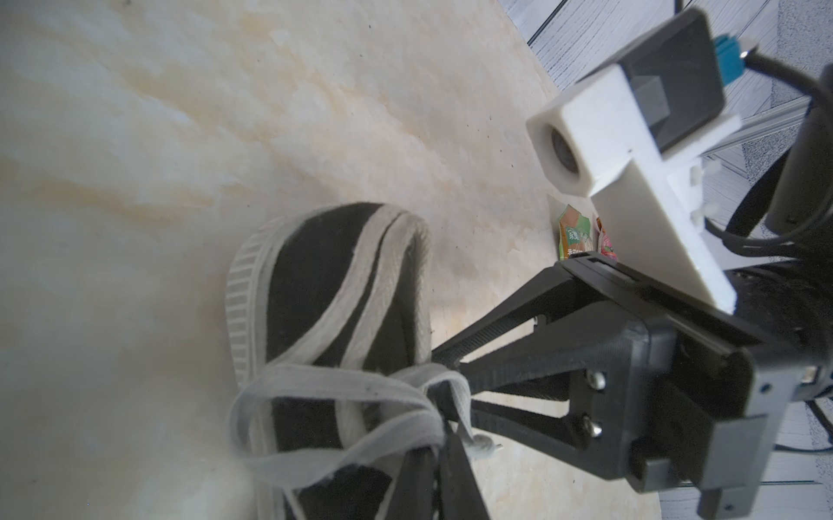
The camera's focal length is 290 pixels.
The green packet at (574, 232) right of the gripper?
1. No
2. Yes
2.
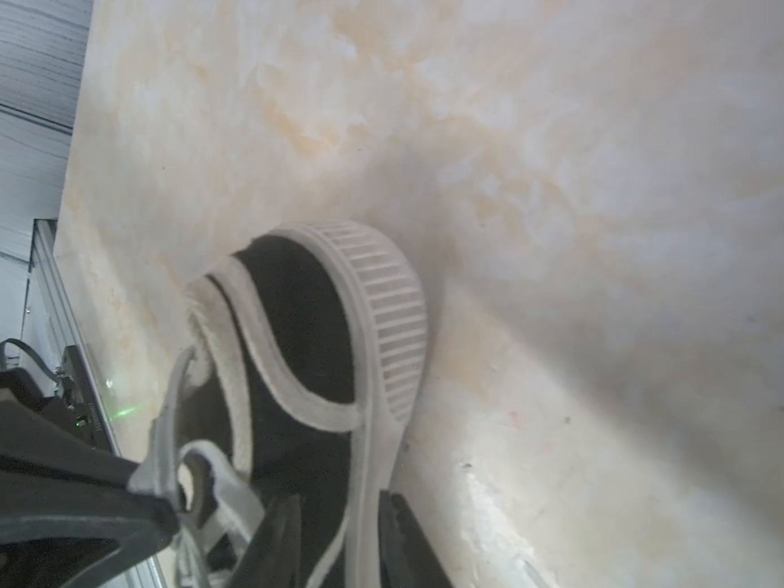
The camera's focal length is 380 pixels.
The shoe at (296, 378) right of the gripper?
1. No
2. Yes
1.
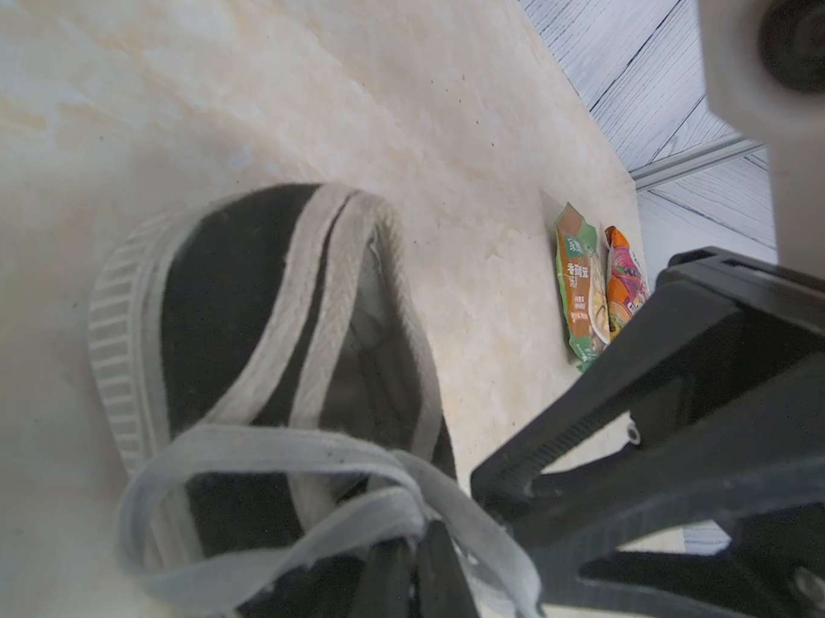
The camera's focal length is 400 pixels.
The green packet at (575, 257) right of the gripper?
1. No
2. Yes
2.
